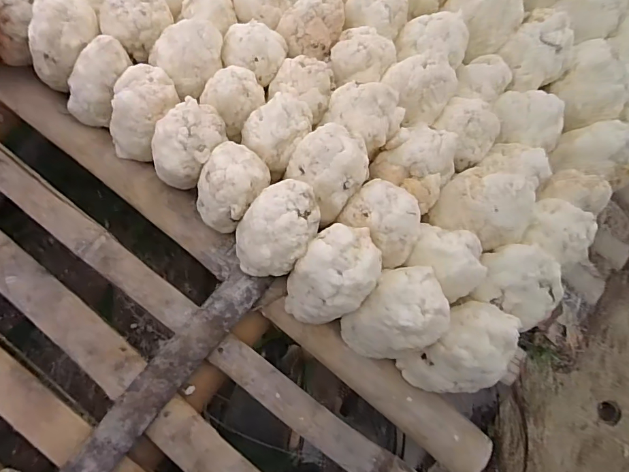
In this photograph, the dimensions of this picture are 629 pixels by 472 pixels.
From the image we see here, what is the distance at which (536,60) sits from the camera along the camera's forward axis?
0.426 meters

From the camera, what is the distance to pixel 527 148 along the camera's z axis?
407 mm

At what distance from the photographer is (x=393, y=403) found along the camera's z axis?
38.1cm

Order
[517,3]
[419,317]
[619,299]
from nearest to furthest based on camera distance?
1. [419,317]
2. [517,3]
3. [619,299]

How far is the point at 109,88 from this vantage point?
39.5 cm

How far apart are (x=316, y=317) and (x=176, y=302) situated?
0.455ft

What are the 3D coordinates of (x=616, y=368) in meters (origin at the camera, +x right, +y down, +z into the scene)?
(0.813, 0.358, 1.196)

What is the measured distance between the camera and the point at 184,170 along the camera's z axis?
0.375m

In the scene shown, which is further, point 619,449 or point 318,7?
point 619,449

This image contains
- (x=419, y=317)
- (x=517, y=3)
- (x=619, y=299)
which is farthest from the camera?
(x=619, y=299)

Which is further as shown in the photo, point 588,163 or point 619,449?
point 619,449

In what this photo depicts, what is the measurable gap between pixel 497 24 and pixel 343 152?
8.76 inches

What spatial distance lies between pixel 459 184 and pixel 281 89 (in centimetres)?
18.7

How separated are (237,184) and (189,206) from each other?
91mm

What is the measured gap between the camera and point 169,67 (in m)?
0.394

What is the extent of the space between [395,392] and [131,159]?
1.135ft

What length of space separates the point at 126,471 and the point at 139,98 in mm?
334

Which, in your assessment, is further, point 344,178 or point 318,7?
point 318,7

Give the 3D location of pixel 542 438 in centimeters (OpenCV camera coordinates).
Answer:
(58.7, 52.6, 113.0)

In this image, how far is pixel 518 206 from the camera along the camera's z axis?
0.363 m

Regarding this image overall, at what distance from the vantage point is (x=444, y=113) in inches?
16.06

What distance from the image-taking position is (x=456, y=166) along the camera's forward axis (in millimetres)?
415

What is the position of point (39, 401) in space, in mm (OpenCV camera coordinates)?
(-247, 148, 360)
